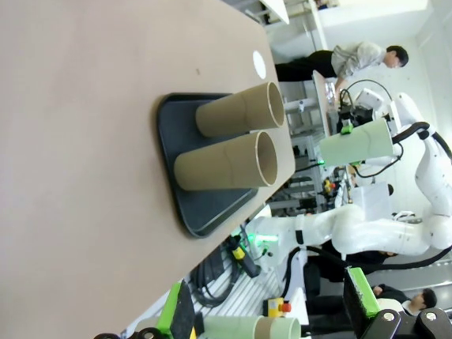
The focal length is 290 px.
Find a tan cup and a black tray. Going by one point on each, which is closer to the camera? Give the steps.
Tan cup: pixel (255, 108), depth ≈ 48.2 cm
Black tray: pixel (202, 209), depth ≈ 53.3 cm
Comparison: 48.2 < 53.3
Answer: tan cup
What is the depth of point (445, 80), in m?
3.461
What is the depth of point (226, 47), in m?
0.714
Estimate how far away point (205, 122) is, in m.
0.535
